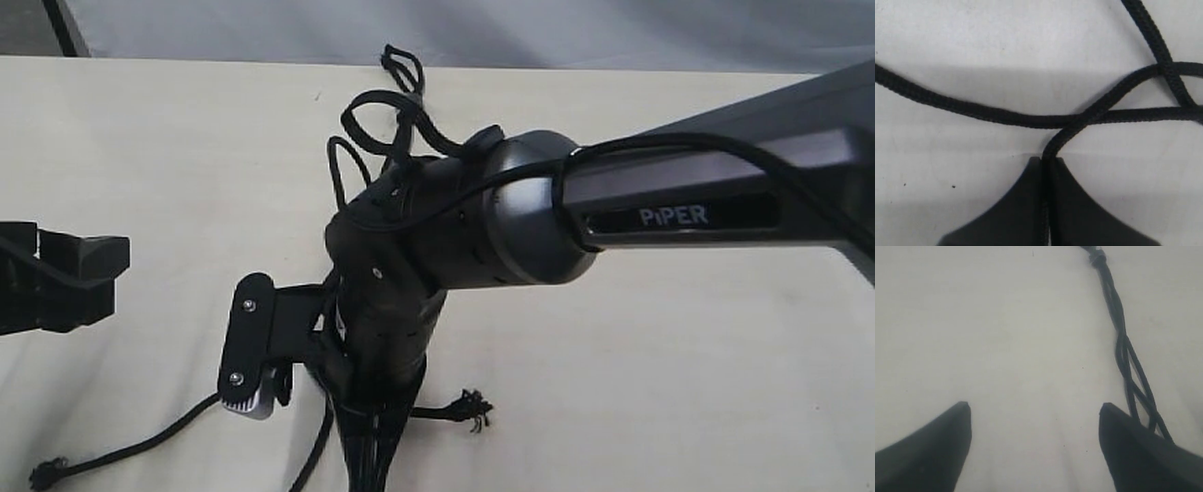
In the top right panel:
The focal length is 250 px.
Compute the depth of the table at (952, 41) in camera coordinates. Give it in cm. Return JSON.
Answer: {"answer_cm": 11.4}
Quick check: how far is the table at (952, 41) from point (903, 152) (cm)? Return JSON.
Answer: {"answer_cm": 5.7}
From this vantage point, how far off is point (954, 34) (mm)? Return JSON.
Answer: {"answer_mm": 113}
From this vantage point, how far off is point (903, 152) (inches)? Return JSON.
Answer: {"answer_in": 4.7}
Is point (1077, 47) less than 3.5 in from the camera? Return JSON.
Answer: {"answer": false}
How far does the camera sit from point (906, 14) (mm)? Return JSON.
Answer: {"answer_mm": 109}
